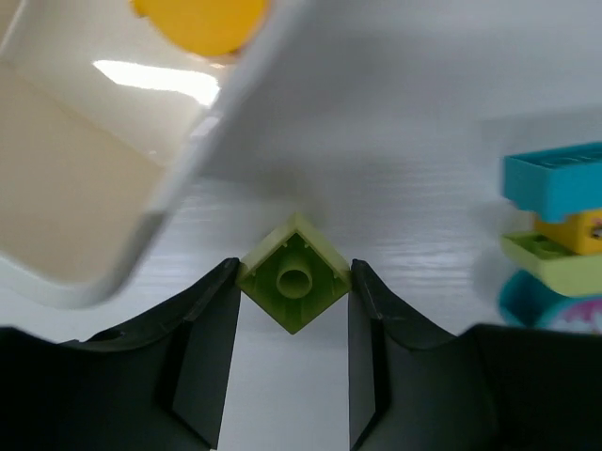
If the orange-yellow brick @ (579, 234) started tipping sideways toward the lime green lego @ (293, 274), which side of the orange-yellow brick @ (579, 234), right or left as the camera sees it, would need a brace?
left
From the camera's viewpoint, should the lime green lego @ (293, 274) be moved left or right to close the sideways gap to the orange-yellow brick @ (579, 234)?
right
